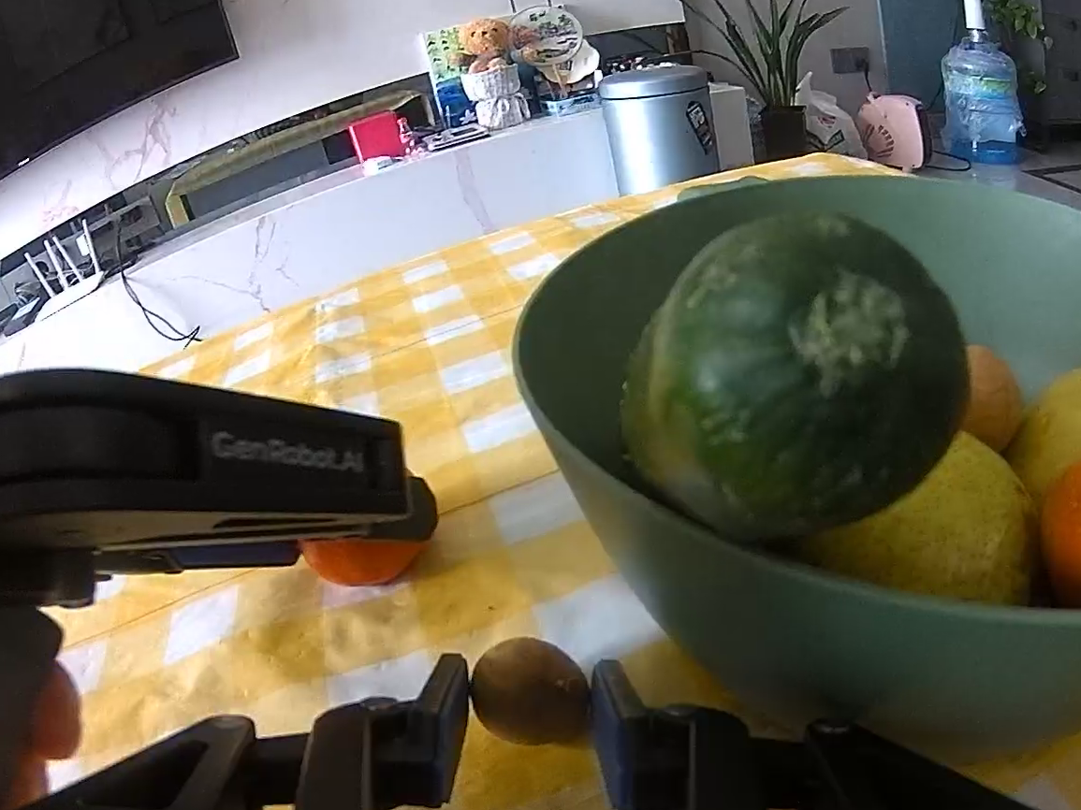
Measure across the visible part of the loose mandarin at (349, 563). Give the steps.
Real span ≈ 3.5 cm
Opposite edges: (306, 563), (415, 563)
Apparent span = 415 - 306 = 109 px
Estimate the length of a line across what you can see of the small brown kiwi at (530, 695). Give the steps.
Real span ≈ 2.2 cm
Opposite edges: (530, 637), (530, 745)
Apparent span = 745 - 637 = 108 px
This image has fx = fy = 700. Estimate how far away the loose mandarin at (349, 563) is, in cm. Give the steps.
Distance = focal length × real span / apparent span = 700 × 3.5 / 109 = 22.5 cm
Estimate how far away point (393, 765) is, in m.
0.091
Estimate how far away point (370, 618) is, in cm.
21.2
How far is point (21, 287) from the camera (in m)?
1.492
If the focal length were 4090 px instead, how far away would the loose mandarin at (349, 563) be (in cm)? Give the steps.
Distance = focal length × real span / apparent span = 4090 × 3.5 / 109 = 131.3 cm
